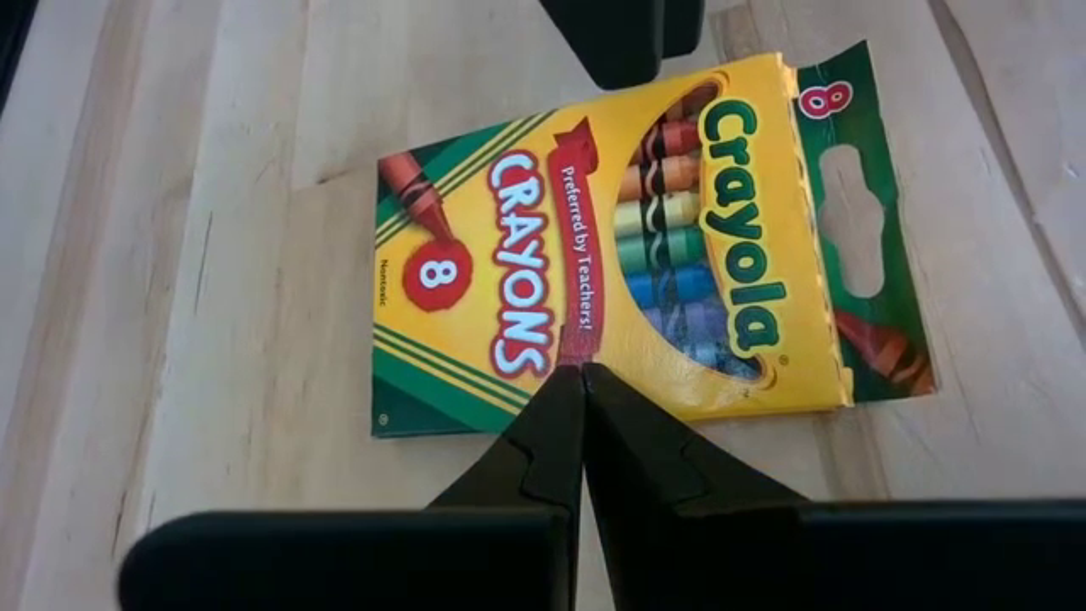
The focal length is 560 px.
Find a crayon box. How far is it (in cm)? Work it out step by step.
Position in the image: (598, 229)
Endpoints: (373, 309), (896, 214)
Size in the image = √((896 - 373)² + (309 - 214)²) = 532 px
Actual size ≈ 10.2 cm
Distance = focal length × actual size / size in the image = 560 × 10.2 / 532 = 10.7 cm
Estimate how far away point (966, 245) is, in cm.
9.2
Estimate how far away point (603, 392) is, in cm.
9.3
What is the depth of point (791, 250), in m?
0.093
